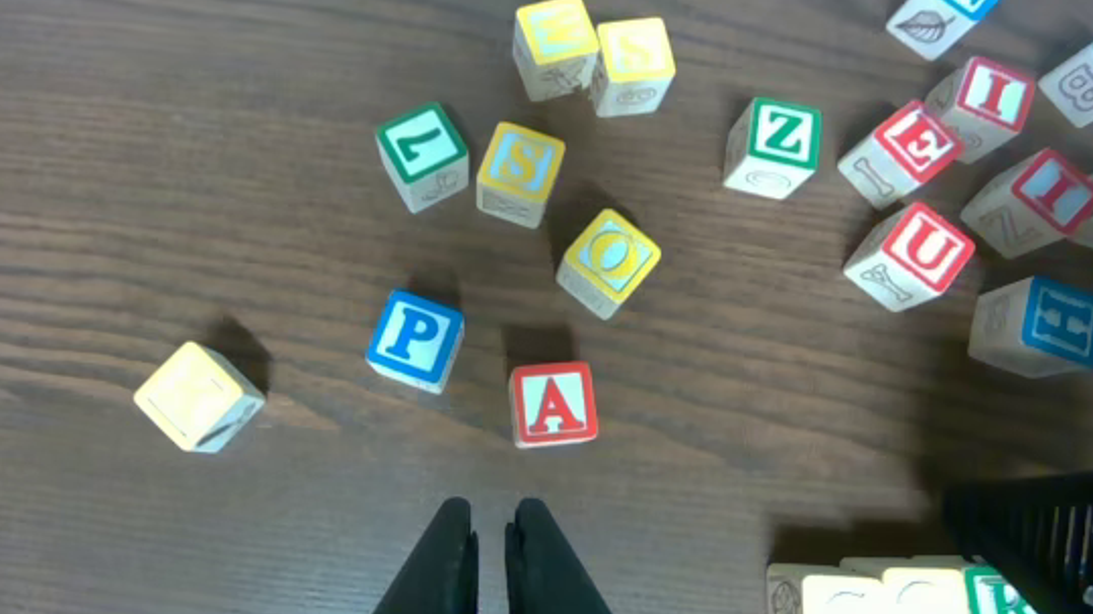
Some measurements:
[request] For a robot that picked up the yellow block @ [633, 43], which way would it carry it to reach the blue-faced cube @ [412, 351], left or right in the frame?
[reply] left
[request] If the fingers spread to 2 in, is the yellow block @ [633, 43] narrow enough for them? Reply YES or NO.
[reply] YES
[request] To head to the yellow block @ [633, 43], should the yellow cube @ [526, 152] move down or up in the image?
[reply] up
